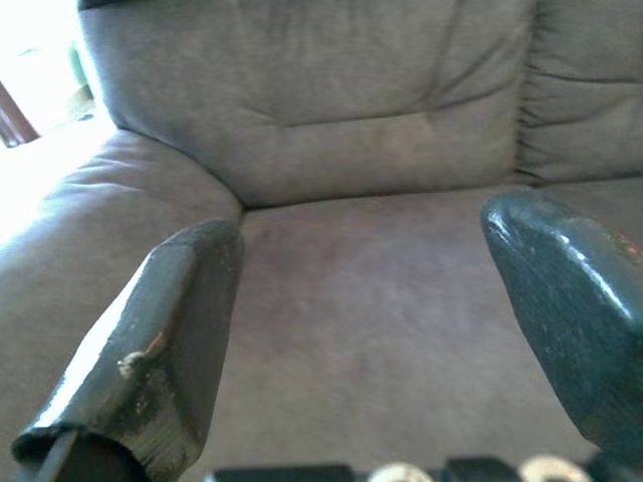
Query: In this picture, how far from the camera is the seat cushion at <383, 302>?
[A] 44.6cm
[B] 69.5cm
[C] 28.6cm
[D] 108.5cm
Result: [A]
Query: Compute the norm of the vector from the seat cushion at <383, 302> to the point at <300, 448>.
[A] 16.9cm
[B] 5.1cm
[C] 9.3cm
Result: [A]
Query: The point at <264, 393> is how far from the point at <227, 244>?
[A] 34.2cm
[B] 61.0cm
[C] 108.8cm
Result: [A]
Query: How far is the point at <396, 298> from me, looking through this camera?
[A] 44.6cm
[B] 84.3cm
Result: [A]
